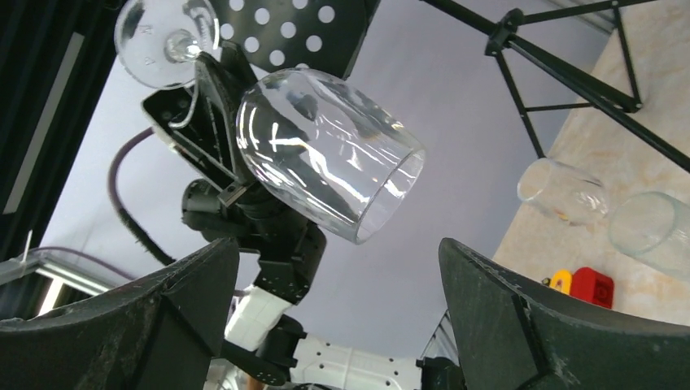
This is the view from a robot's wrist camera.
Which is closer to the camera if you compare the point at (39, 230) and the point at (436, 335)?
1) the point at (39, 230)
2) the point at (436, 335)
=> 2
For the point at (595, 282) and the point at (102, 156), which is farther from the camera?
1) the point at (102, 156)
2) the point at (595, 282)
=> 1
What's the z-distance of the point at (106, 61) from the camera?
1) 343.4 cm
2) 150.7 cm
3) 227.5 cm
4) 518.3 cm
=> 3
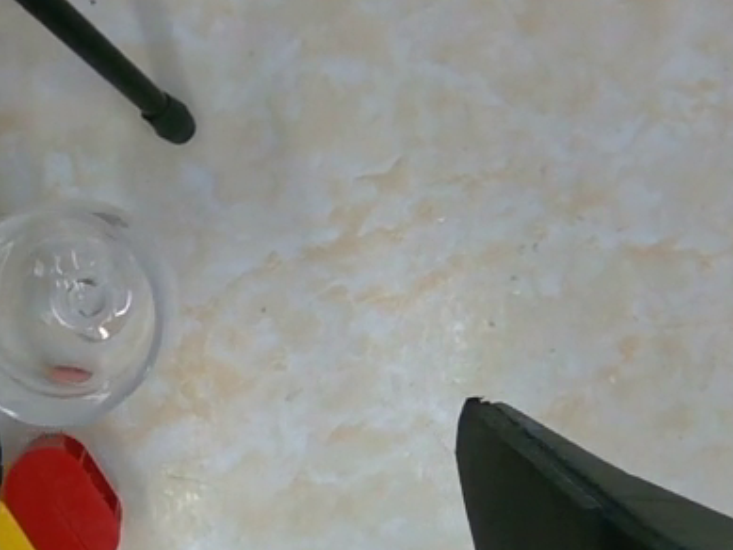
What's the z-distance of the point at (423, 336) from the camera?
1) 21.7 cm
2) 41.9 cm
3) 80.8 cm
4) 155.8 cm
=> 2
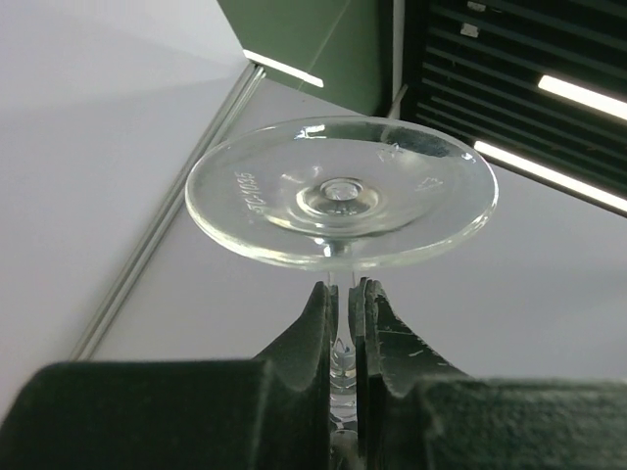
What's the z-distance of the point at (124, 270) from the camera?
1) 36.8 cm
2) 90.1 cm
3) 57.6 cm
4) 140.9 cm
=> 2
